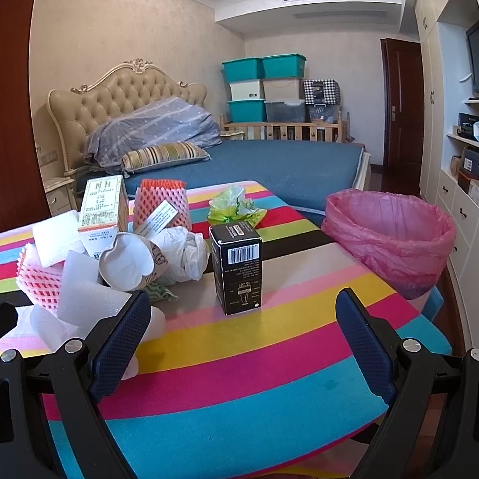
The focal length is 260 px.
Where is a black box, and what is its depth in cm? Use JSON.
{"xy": [238, 271], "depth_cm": 22.3}
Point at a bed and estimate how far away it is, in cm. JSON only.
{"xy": [276, 163], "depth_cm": 143.5}
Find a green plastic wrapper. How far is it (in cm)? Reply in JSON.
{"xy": [234, 209], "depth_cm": 37.0}
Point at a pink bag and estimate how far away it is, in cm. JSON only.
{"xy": [392, 229], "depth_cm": 47.5}
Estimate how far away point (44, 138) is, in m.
1.482
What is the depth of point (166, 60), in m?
2.434
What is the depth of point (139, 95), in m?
2.166
